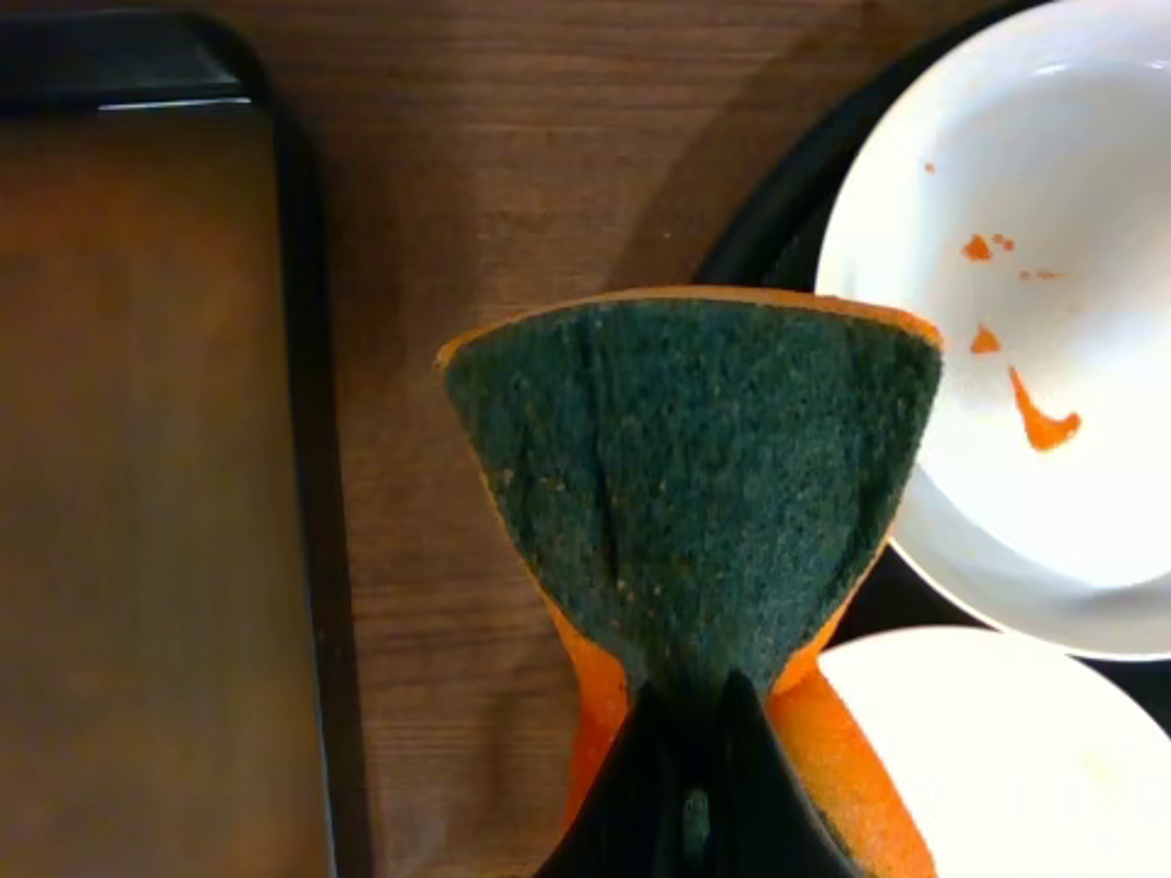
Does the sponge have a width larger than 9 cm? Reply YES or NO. NO
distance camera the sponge 8.7 cm
